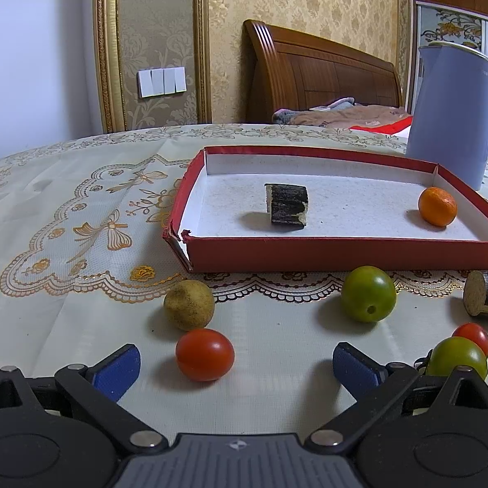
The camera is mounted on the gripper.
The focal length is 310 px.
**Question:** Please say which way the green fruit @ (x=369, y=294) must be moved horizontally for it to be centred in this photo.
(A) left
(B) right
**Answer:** (A) left

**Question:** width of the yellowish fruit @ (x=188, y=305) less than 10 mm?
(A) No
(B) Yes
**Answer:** (A) No

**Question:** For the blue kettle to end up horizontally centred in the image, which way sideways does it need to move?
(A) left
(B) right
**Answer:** (A) left

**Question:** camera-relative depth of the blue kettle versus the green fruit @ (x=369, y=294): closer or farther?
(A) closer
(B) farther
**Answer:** (B) farther

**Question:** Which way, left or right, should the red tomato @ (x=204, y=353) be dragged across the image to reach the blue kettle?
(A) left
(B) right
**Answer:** (B) right

